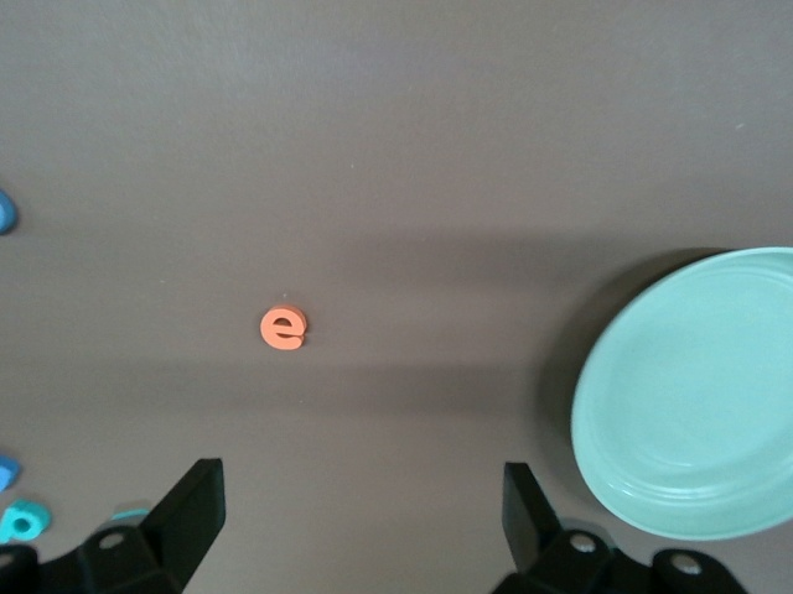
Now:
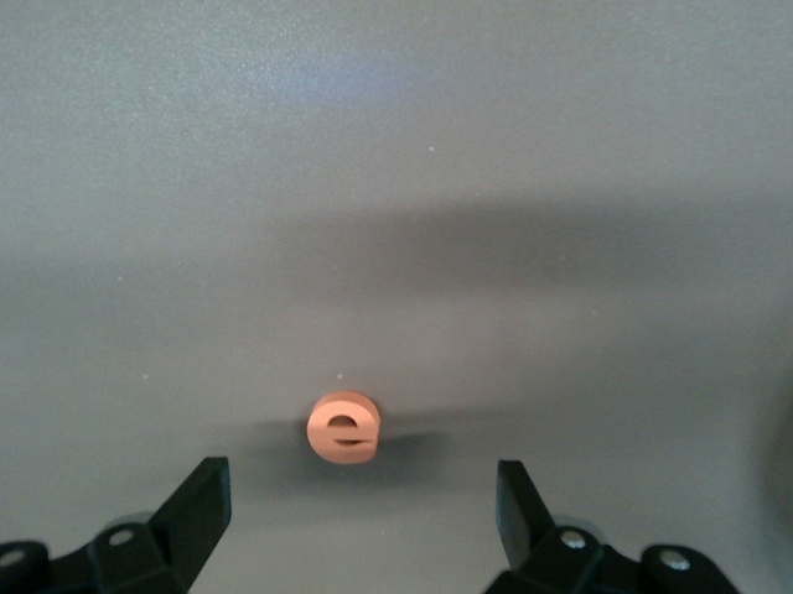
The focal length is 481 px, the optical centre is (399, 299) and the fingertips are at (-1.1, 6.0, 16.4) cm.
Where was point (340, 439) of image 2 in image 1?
[279, 333]
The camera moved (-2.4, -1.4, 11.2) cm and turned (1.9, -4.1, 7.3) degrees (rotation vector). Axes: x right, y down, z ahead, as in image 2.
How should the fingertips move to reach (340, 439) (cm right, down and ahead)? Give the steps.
Same point in image 1: (279, 333)
Lens distortion: small
With the camera's turn undone = (279, 333) rotated by (-1.9, 4.1, -7.3) degrees = (321, 361)
Disparity in y = 361 - 439 = -78 px
Pixels from centre = 361 - 299 = 62 px
Depth = (focal length * move down - pixels from centre * move ahead) / disparity = (481 * (-1.4) - 62 * 11.2) / (-78) = (-673.4 - 694.4) / (-78) = -1367.8 / (-78) = 17.5 cm
Right of the camera = (x - centre x) * depth / focal length = (340 - 399) * 17.5 / 481 = -2.1 cm
Down from the camera = (y - centre y) * depth / focal length = (439 - 299) * 17.5 / 481 = 5.1 cm
Offset = (right, down, depth) - fingertips = (-2.1, 5.1, 17.5) - (-1.1, 6.0, 16.4) = (-1.0, -0.9, 1.1) cm
Between the fingers? maybe
